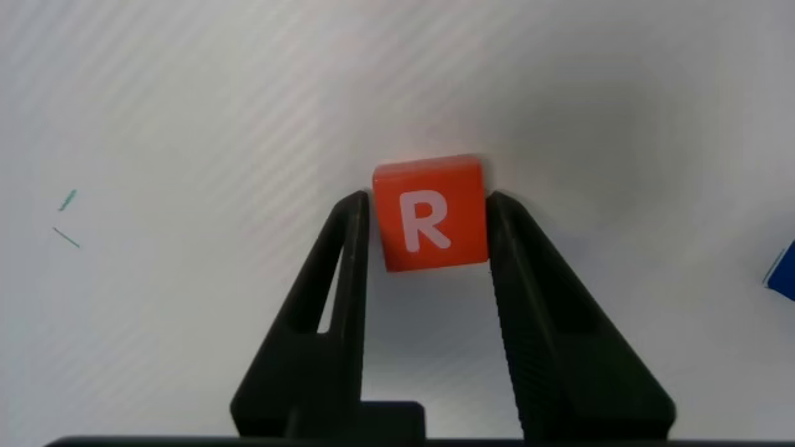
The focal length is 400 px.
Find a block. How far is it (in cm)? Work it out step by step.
Position in the image: (429, 191)
Edge pixels: (377, 219), (485, 207)
Size in the image = sqrt((485 - 377)**2 + (219 - 207)**2) = 109 px
Actual size ~ 2.9 cm
Depth = focal length * actual size / size in the image = 400 * 2.9 / 109 = 10.6 cm
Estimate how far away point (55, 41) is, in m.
0.114
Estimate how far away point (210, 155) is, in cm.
12.2
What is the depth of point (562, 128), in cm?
11.4
